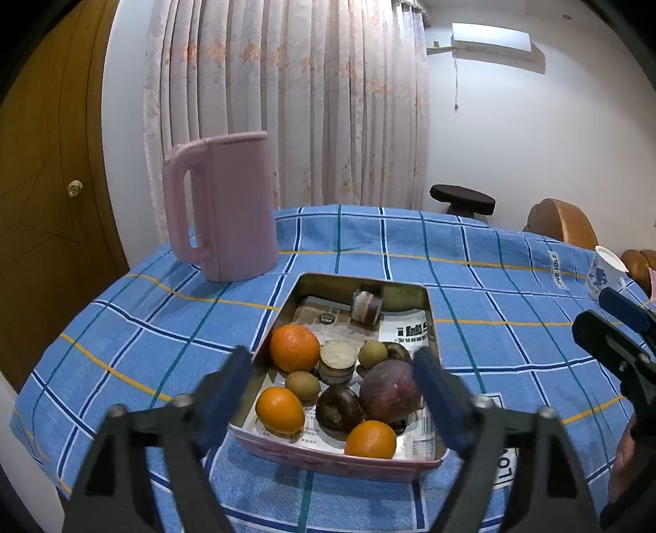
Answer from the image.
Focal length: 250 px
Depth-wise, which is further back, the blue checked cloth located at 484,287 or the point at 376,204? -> point at 376,204
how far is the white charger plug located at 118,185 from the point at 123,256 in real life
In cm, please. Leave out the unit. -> Not in this picture
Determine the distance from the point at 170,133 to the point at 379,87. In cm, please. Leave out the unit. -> 143.9
